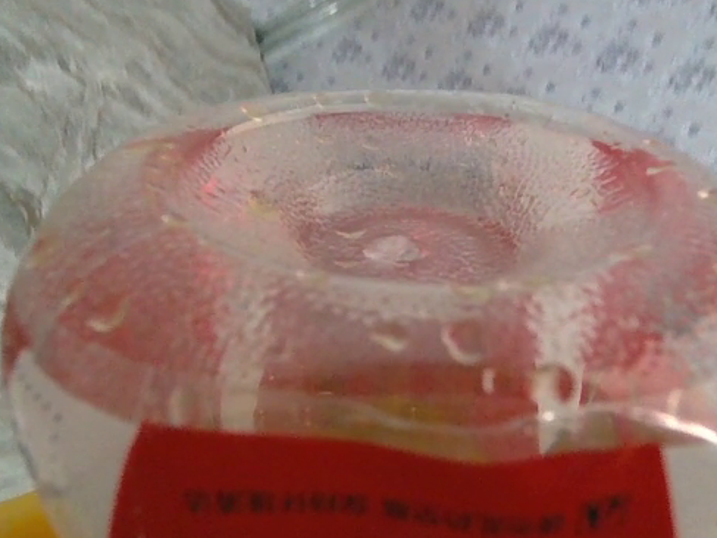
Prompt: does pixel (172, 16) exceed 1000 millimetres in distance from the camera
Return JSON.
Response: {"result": false}

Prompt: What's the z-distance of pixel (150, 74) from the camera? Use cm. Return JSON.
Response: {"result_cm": 57.6}

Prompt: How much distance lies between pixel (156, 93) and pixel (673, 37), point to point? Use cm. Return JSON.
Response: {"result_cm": 57.2}

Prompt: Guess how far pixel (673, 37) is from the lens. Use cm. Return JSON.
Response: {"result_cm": 64.0}

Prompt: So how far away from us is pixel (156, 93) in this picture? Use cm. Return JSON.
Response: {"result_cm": 57.3}

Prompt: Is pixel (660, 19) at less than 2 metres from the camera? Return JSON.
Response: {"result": true}

